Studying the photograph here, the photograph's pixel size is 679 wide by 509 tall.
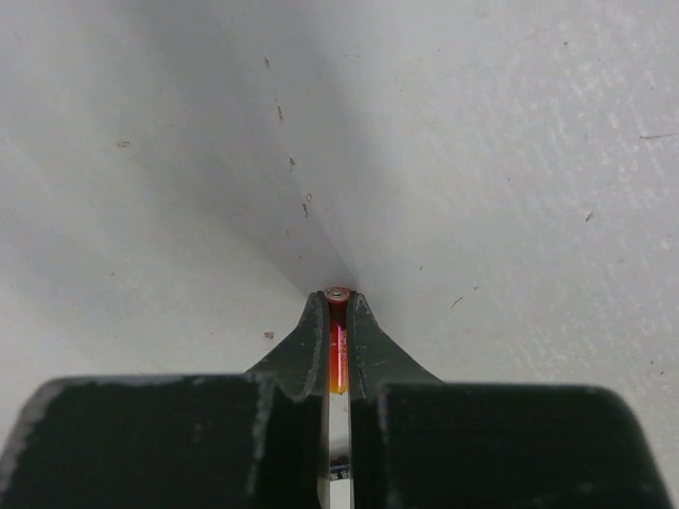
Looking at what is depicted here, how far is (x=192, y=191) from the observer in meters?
0.143

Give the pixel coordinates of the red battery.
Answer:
(337, 339)

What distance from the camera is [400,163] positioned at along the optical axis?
12.6 centimetres

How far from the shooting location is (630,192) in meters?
0.118

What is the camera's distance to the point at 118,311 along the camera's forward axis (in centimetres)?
17.3

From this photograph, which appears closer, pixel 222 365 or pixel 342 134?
pixel 342 134

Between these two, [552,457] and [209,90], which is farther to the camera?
[209,90]

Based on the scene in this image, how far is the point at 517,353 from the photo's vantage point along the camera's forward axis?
0.149 metres

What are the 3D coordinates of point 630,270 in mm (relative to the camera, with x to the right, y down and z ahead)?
(90, 4, 129)

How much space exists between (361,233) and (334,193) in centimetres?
1.6

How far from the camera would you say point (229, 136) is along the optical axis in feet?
0.432

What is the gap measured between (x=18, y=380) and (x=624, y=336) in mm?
270

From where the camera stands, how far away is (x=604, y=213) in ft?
0.401

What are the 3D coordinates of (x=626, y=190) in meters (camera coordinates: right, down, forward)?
(0.081, -0.019, 0.118)

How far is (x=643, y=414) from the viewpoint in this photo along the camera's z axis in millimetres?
151

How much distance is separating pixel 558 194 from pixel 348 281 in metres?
0.072

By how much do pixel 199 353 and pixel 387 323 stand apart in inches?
3.26
